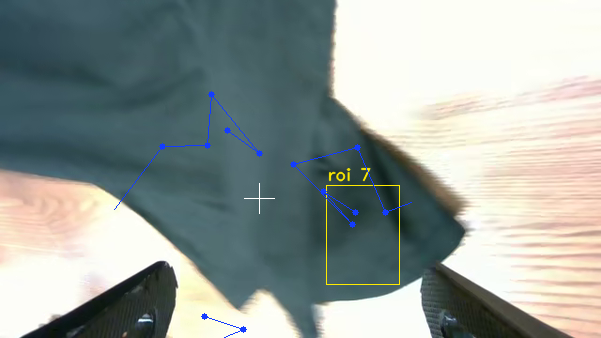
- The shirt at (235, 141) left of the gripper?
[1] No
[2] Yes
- 2
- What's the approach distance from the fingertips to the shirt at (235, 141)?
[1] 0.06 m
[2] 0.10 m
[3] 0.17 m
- 3
